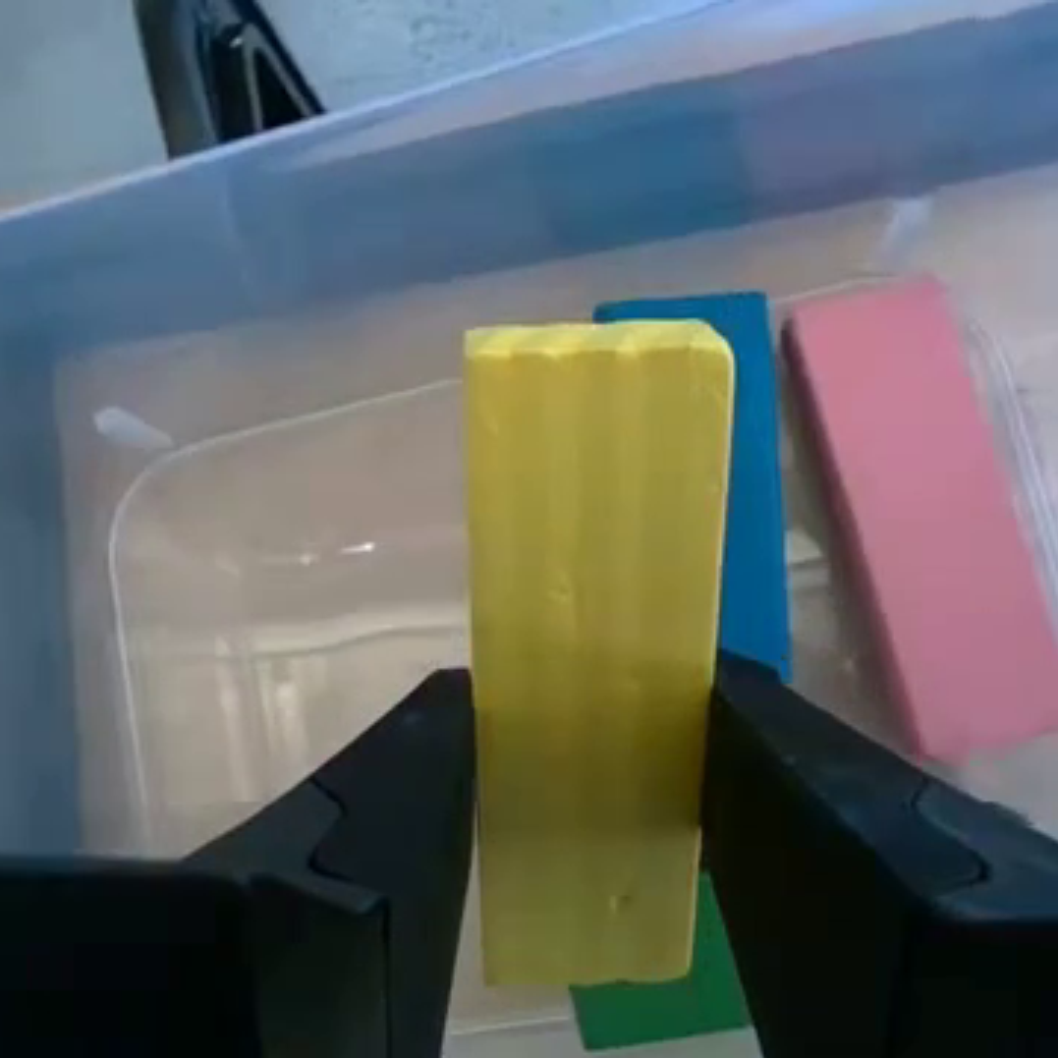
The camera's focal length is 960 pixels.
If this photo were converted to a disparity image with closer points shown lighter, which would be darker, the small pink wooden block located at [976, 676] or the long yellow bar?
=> The small pink wooden block
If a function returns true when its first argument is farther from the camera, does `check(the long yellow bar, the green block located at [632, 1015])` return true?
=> No
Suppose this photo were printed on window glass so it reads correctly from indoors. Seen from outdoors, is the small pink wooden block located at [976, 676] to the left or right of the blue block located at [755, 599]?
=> Left
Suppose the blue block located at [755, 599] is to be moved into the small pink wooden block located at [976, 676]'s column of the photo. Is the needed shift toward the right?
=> Yes
